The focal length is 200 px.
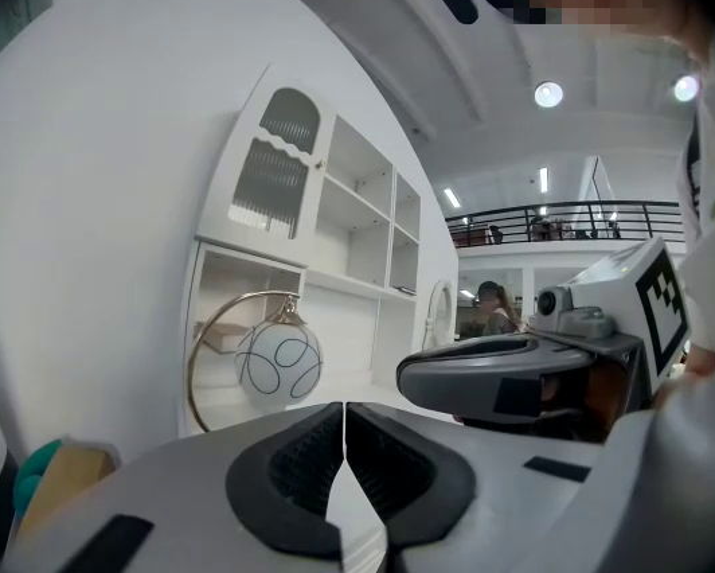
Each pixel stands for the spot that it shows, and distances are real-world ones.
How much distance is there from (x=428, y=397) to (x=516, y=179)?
22.445 ft

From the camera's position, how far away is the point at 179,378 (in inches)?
12.24

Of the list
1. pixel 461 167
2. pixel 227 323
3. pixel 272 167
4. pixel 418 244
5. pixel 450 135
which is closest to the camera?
pixel 272 167

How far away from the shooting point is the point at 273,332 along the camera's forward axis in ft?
0.811

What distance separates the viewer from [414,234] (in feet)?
3.627

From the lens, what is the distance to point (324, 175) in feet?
2.038

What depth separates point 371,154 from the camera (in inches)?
34.13

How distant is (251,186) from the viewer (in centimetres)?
44.2

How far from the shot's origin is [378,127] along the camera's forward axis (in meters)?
1.287

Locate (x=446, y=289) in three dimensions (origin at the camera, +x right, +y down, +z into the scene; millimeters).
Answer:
(921, 26, 2013)

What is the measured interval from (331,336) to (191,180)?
32.88 inches

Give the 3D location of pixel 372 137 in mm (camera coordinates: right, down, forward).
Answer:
(115, -1000, 1213)

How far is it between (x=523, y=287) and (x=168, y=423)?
4657mm

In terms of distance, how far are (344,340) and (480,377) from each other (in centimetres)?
96.2

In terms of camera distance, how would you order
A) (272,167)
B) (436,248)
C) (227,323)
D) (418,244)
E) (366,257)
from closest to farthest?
(272,167) → (227,323) → (366,257) → (418,244) → (436,248)

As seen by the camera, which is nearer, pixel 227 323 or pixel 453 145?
pixel 227 323

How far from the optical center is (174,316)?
42.6 centimetres

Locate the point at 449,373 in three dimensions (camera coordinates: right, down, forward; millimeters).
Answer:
(46, 42, 90)

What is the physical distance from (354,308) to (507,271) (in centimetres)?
396.7

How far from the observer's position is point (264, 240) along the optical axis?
1.521ft

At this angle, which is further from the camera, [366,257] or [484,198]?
[484,198]

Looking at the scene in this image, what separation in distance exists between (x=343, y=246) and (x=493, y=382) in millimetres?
963

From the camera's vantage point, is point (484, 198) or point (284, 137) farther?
point (484, 198)
